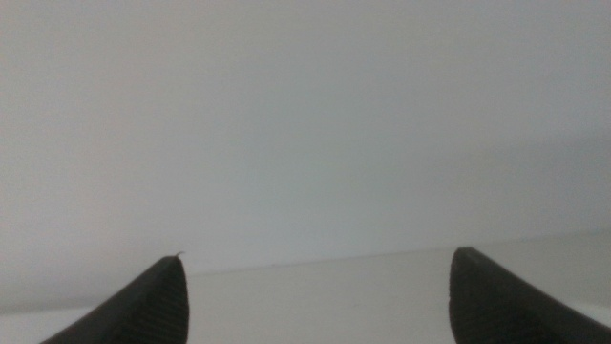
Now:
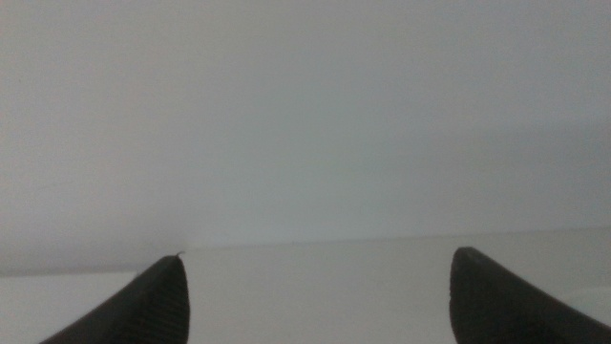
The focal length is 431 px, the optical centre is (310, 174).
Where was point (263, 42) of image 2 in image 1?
[235, 82]
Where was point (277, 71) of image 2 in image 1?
[249, 108]
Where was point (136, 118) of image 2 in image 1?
[113, 159]
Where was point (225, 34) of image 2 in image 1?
[197, 76]
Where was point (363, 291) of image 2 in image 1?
[340, 317]
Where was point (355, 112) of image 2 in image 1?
[326, 144]
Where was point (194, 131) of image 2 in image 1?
[171, 168]
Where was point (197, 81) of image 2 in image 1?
[171, 121]
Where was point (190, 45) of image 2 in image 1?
[163, 88]
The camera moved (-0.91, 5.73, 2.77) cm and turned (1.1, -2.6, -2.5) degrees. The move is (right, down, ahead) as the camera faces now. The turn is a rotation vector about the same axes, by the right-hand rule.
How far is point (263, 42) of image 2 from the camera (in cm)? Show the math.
In image 1: (235, 82)
Lens distortion: small
Without the rotation = (235, 82) rotated by (-1.1, 2.6, 2.5) degrees = (259, 88)
Shift in y = 88 - 42 = 46 px
Pixels from centre = 88 - 174 = -86 px
Depth = (focal length * move down - pixels from centre * move ahead) / shift = (431 * 5.73 - (-86) * 2.77) / 46 = (2469.63 - (-238.22)) / 46 = 2707.85 / 46 = 58.9 cm
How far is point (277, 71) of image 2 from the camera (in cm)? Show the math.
In image 1: (249, 108)
Lens distortion: small
Without the rotation = (249, 108) rotated by (-1.1, 2.6, 2.5) degrees = (272, 115)
Shift in y = 115 - 71 = 44 px
Pixels from centre = 115 - 174 = -59 px
Depth = (focal length * move down - pixels from centre * move ahead) / shift = (431 * 5.73 - (-59) * 2.77) / 44 = (2469.63 - (-163.43)) / 44 = 2633.06 / 44 = 59.8 cm
